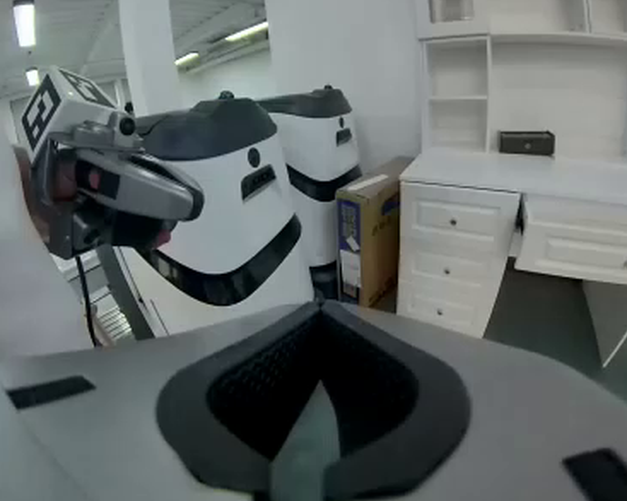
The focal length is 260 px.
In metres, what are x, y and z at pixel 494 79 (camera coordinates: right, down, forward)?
(0.848, -0.740, 0.857)

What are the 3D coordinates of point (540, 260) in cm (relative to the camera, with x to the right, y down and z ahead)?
(56.8, 5.8, 53.8)

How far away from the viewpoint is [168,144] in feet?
1.61

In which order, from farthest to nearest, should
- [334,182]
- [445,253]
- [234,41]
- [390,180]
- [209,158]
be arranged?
1. [234,41]
2. [334,182]
3. [390,180]
4. [445,253]
5. [209,158]

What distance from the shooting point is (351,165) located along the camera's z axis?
1.24 metres

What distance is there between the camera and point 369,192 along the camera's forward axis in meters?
0.93

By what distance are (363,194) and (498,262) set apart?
535mm

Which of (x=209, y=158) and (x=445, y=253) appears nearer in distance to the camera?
(x=209, y=158)

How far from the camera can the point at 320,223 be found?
46.66 inches

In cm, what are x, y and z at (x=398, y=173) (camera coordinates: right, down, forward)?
(38.6, -33.4, 108.7)

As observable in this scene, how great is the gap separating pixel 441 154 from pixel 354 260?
1.941 ft

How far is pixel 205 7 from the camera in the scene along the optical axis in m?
2.48

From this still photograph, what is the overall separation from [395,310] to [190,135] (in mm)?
1151

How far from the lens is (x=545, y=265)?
1.759 feet

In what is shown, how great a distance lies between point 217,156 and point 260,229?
0.793 ft

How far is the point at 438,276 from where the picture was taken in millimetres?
959

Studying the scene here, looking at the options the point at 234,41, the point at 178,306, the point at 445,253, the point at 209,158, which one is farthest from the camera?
the point at 234,41

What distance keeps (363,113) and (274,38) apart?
0.90m

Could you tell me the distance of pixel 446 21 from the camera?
2.248 ft

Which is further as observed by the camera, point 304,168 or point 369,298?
point 369,298

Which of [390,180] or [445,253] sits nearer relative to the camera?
[445,253]

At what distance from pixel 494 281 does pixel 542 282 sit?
27.75 inches

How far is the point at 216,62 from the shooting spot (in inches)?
154.32
